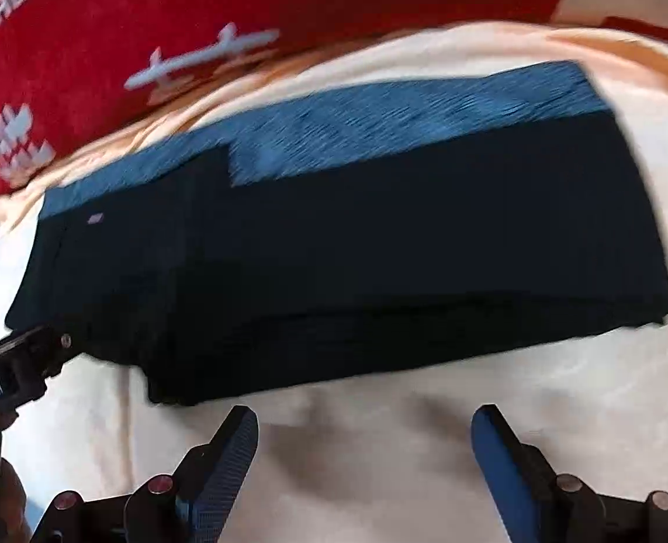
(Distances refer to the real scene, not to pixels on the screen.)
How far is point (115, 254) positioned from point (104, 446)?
0.588 feet

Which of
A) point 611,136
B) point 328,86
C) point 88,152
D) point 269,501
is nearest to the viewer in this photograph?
point 611,136

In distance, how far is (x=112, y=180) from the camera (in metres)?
0.298

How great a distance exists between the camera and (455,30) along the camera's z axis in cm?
22.5

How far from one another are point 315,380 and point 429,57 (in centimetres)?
24.4

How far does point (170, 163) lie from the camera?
0.919 ft

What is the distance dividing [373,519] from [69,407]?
12.50 inches

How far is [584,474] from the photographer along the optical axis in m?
0.139

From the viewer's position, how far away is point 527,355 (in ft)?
0.548

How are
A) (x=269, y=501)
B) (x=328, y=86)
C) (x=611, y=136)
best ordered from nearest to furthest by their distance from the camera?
(x=611, y=136) → (x=269, y=501) → (x=328, y=86)

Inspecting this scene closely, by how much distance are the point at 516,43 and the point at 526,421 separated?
265 millimetres

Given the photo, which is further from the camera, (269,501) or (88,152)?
(88,152)

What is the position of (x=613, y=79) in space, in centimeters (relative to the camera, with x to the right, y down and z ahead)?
(21.2, -16.4, 19.0)

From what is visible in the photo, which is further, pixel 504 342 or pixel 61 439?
pixel 61 439

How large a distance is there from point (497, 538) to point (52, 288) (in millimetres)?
441

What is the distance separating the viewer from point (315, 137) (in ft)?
0.681

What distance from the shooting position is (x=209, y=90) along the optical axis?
0.299 m

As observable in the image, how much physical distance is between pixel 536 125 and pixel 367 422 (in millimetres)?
193

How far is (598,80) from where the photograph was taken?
0.635 ft

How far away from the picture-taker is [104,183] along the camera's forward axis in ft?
0.985

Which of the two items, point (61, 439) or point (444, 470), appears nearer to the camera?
point (444, 470)

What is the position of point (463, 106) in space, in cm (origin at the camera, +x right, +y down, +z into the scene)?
(6.9, -9.5, 17.8)

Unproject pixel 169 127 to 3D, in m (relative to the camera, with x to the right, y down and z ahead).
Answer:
(-0.166, -0.149, 0.318)
